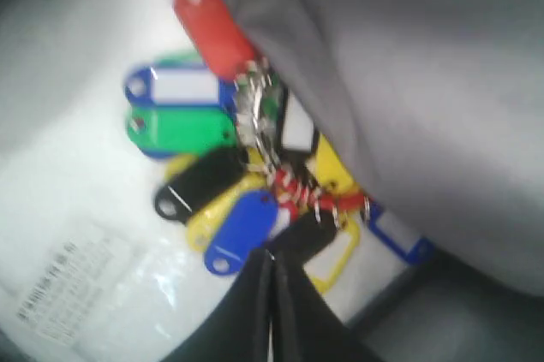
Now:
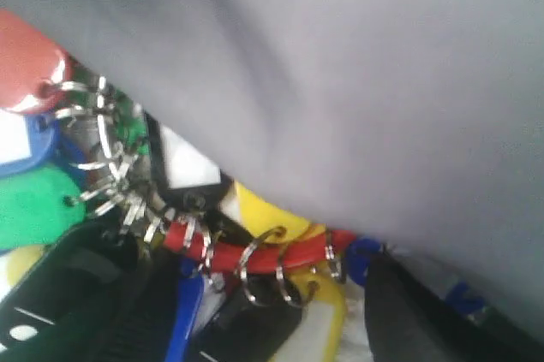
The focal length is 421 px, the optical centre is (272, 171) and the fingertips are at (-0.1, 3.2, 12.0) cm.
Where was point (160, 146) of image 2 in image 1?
[283, 120]
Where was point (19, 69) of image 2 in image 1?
[227, 51]
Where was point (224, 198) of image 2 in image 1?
[308, 159]
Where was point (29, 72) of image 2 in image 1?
[233, 54]
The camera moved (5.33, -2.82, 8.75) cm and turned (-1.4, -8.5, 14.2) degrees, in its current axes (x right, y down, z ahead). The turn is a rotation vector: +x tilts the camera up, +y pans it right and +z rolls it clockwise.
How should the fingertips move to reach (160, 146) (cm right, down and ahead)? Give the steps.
In image 1: (283, 120)
Lens distortion: small
With the camera's turn undone = (283, 120) rotated by (1.4, 8.5, -14.2) degrees = (331, 100)
Disparity in x = 331 - 160 = 171 px
Pixels from centre = 331 - 272 = 59 px
Depth = (focal length * move right - pixels from centre * move ahead) / disparity = (421 * 5.33 - 59 * 8.75) / 171 = (2243.93 - 516.25) / 171 = 1727.68 / 171 = 10.1 cm
Right of the camera = (x - centre x) * depth / focal length = (160 - 272) * 10.1 / 421 = -2.7 cm
Down from the camera = (y - centre y) * depth / focal length = (146 - 171) * 10.1 / 421 = -0.6 cm
Offset = (right, down, depth) - fingertips = (-2.7, -0.6, 10.1) - (-0.1, 3.2, 12.0) = (-2.6, -3.8, -1.9) cm
Would closing now pinch that exact spot? no
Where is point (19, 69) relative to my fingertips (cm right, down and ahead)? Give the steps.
In image 1: (227, 51)
Lens distortion: small
With the camera's turn undone = (227, 51) rotated by (1.4, 8.5, -14.2) degrees = (260, 48)
Disparity in x = 260 - 19 = 241 px
Pixels from centre = 260 - 272 = -12 px
Depth = (focal length * move right - pixels from centre * move ahead) / disparity = (421 * 5.33 - (-12) * 8.75) / 241 = (2243.93 - (-105)) / 241 = 2348.93 / 241 = 9.7 cm
Right of the camera = (x - centre x) * depth / focal length = (19 - 272) * 9.7 / 421 = -5.8 cm
Down from the camera = (y - centre y) * depth / focal length = (69 - 171) * 9.7 / 421 = -2.4 cm
Offset = (right, down, depth) - fingertips = (-5.8, -2.4, 9.7) - (-0.1, 3.2, 12.0) = (-5.7, -5.6, -2.3) cm
Would closing now pinch that exact spot? no
